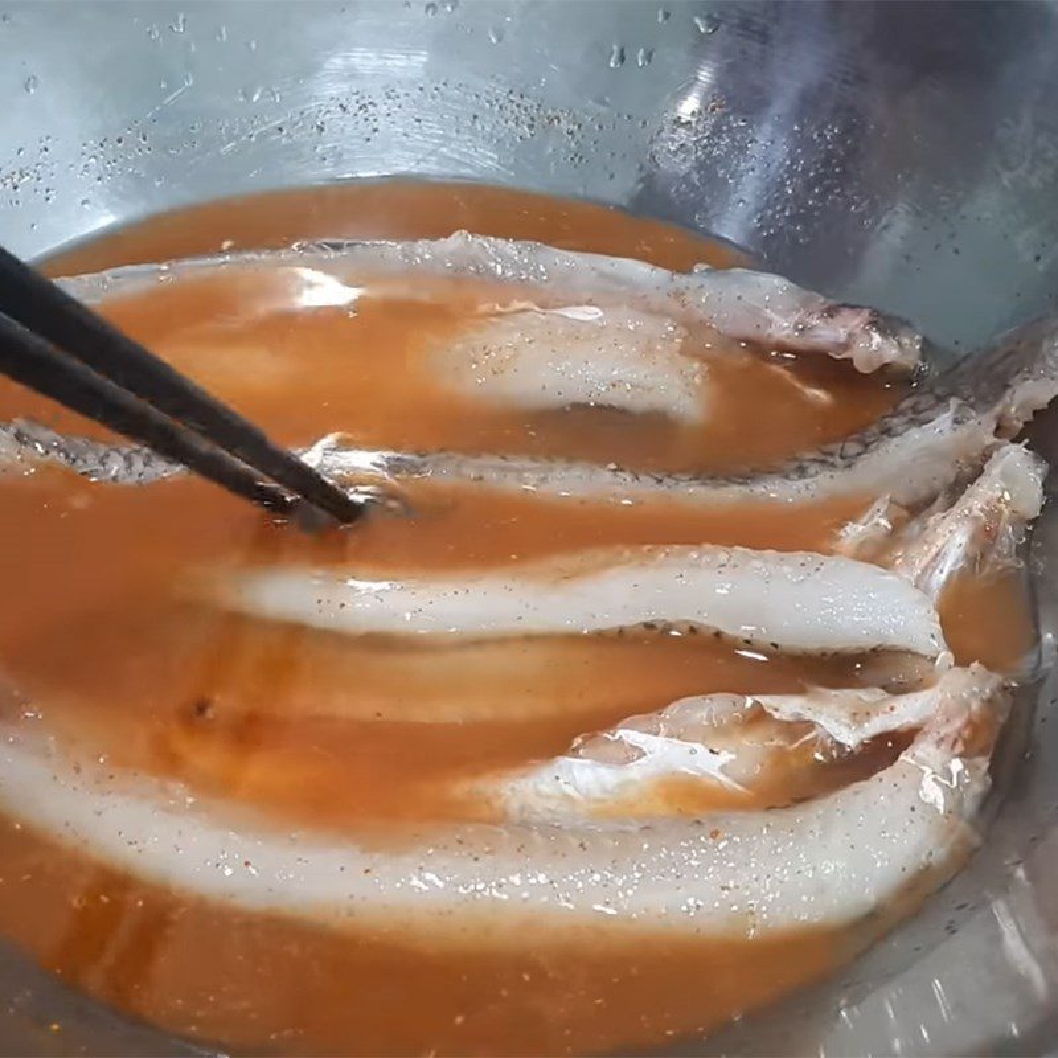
How far is the fish fillet at column 565, row 284 from me, looking through this camera? Reply in plain English.
About 50.4 centimeters.
Measure the fish fillet at column 565, row 284 for me, longest side. Reply in plain English.
About 23.0 centimeters, I think.
